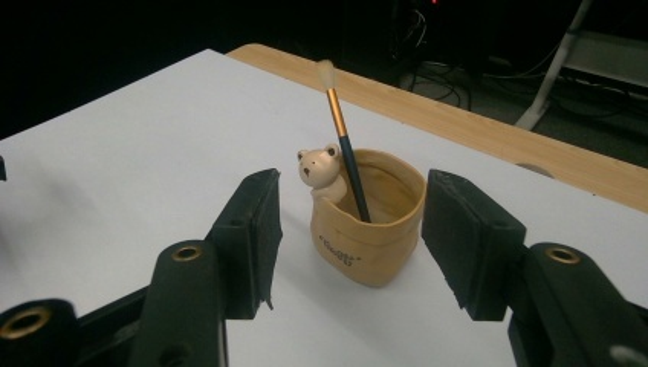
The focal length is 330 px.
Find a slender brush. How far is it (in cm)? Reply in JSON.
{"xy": [338, 120], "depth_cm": 23.8}
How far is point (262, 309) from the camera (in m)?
0.25
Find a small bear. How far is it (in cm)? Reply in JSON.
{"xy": [320, 176], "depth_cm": 21.1}
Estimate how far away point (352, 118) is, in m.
0.42
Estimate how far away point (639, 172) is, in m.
0.35
